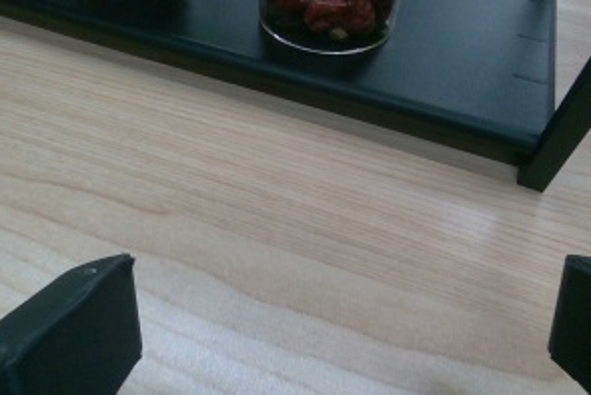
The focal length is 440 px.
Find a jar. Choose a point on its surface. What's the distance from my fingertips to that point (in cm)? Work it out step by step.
Where the fingertips would meet: at (342, 265), depth: about 11.2 cm
Jar: at (333, 27), depth: about 18.5 cm
Ahead = object depth - fingertip depth = 18.5 - 11.2 = 7.3 cm
Right of the fingertips: about 0.2 cm
Down from the fingertips: about -9.7 cm
Distance = sqrt(ahead^2 + right^2 + down^2) = sqrt(7.3^2 + 0.2^2 + (-9.7)^2) = 12.1 cm
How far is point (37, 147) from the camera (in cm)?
15.7
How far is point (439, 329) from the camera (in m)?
0.126
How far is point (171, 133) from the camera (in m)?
0.167
